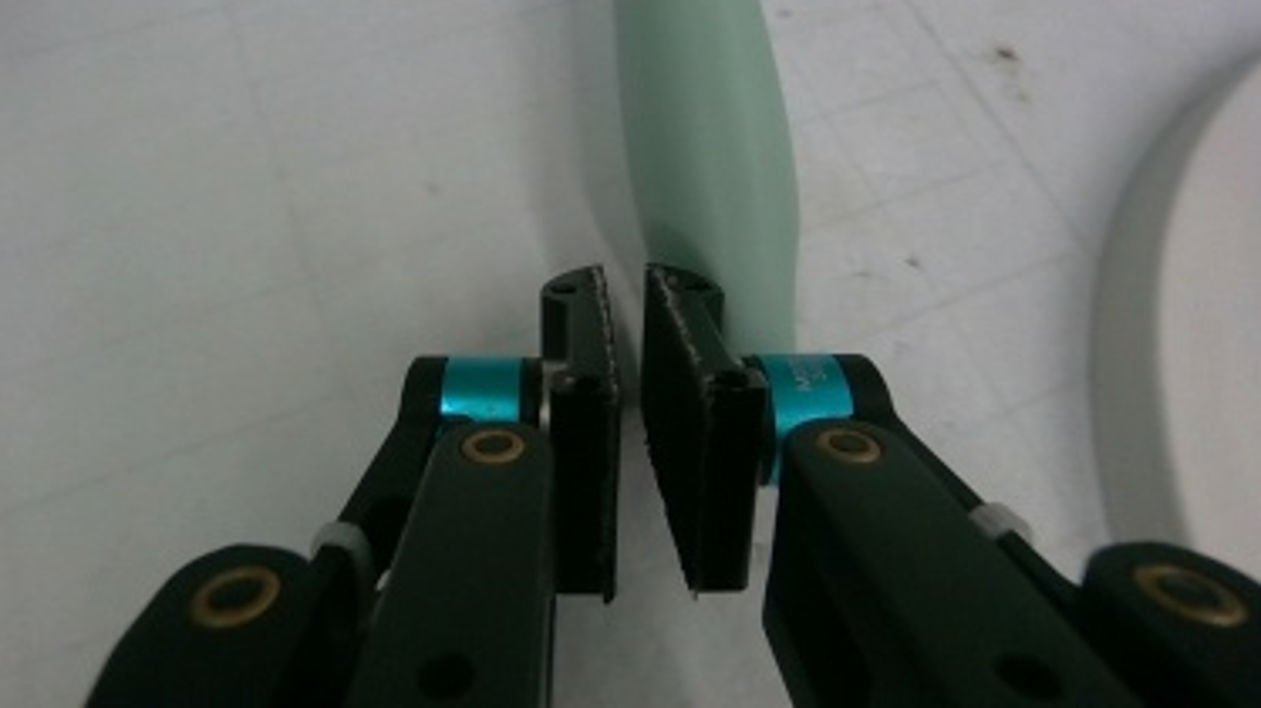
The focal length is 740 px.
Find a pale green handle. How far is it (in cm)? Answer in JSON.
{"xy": [706, 116], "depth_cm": 10.9}
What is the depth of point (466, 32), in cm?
13.6
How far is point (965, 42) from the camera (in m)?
0.14
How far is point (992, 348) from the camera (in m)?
0.12
